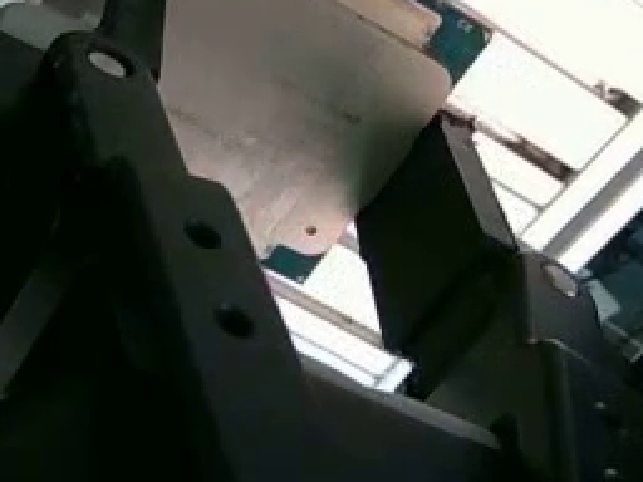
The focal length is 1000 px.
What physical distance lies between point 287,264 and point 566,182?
1.017 feet

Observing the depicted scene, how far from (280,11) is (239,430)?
7.8cm

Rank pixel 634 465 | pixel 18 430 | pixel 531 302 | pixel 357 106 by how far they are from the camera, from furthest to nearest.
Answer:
pixel 357 106 → pixel 531 302 → pixel 634 465 → pixel 18 430

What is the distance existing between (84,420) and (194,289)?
0.013m

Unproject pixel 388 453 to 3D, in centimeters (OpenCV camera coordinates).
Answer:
(0.5, 1.8, 8.7)

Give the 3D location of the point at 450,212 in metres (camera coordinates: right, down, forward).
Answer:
(0.017, -0.004, 0.136)

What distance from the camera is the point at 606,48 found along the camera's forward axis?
0.408 metres

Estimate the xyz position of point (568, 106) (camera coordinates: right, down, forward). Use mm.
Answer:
(102, -57, 423)

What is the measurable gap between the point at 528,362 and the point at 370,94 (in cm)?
5.2

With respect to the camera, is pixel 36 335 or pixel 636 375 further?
pixel 636 375

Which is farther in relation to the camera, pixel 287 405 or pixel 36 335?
pixel 36 335

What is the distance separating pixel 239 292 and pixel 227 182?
0.068m

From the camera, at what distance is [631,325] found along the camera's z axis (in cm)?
153.4

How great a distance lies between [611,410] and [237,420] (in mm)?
45

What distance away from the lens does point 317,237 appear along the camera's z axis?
0.512 feet

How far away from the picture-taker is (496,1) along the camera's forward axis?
15.41 inches

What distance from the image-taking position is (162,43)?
0.441ft

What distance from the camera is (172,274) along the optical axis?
0.078m

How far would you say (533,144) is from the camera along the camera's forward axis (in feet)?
1.426

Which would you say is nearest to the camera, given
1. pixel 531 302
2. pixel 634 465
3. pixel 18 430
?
pixel 18 430

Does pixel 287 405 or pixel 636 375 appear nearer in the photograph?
pixel 287 405

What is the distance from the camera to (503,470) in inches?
3.67

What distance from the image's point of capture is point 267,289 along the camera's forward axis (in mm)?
85
